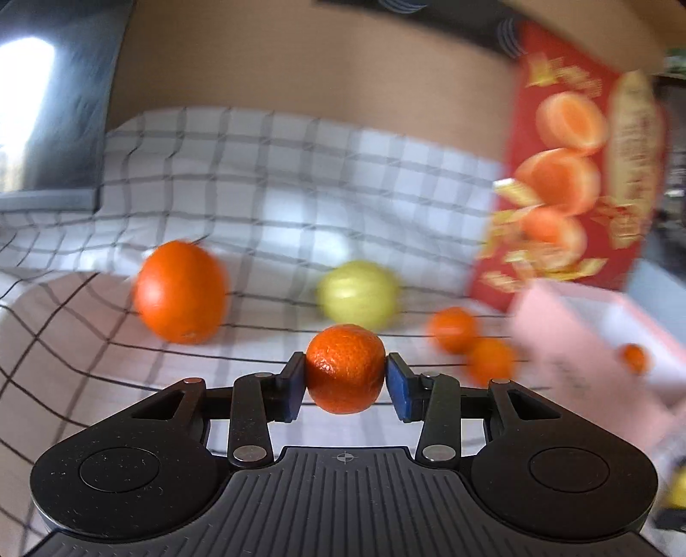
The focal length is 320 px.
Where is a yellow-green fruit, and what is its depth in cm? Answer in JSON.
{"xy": [360, 292], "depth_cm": 25.0}
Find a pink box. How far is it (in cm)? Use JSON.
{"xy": [573, 327], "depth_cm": 21.0}
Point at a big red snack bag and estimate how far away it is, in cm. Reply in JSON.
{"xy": [573, 215], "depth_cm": 28.1}
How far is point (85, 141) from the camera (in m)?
0.164
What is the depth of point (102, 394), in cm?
15.2
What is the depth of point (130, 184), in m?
0.264
